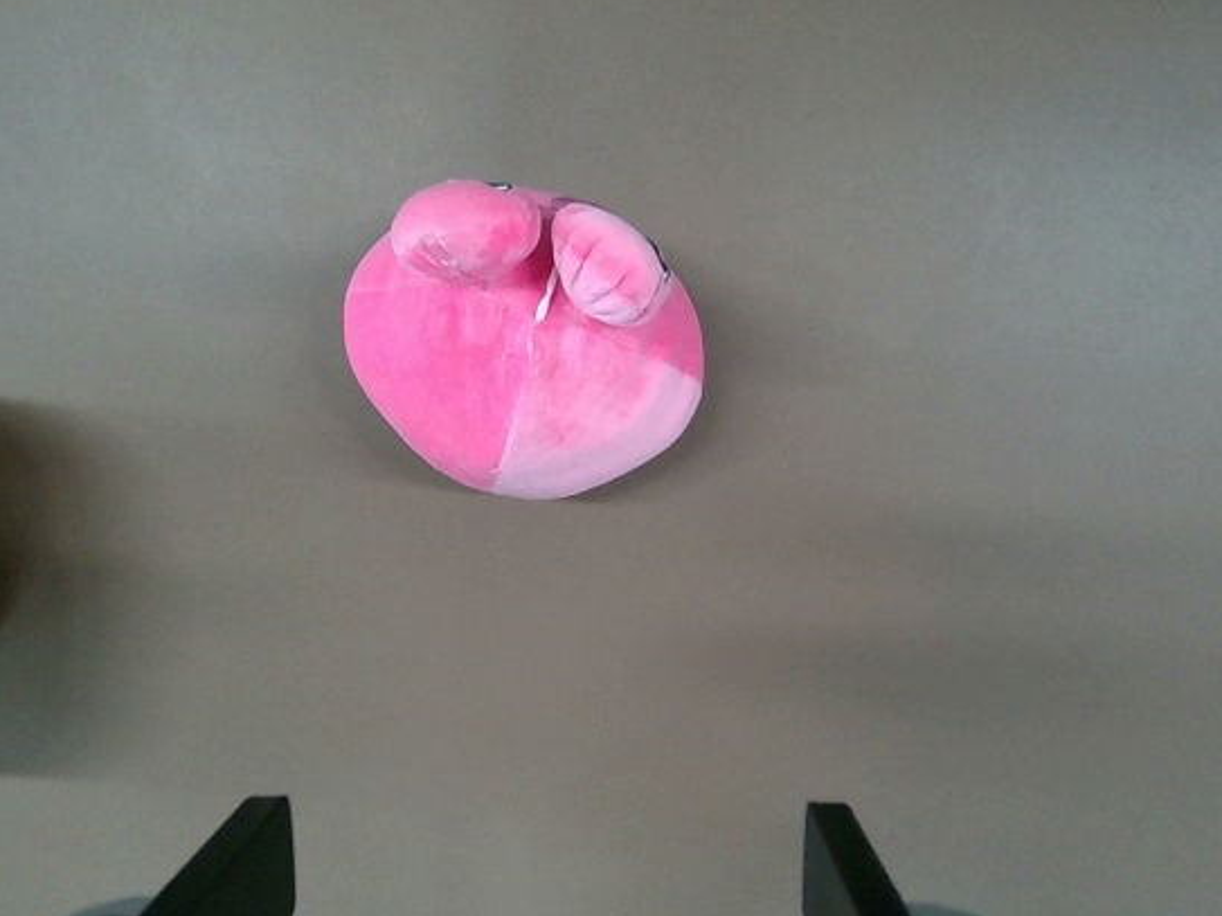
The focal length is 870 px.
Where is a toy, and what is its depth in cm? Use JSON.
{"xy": [527, 340], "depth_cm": 37.9}
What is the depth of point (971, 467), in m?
0.537
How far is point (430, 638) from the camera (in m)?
0.563
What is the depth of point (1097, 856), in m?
0.596
